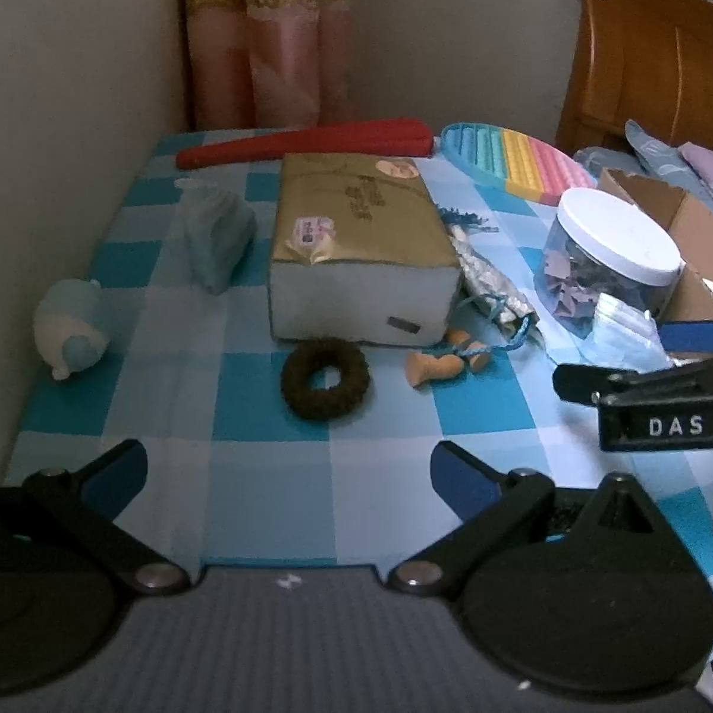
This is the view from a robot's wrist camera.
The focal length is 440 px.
The real width of the dark brown hair scrunchie seen at (308, 402) is roughly 4.2cm.
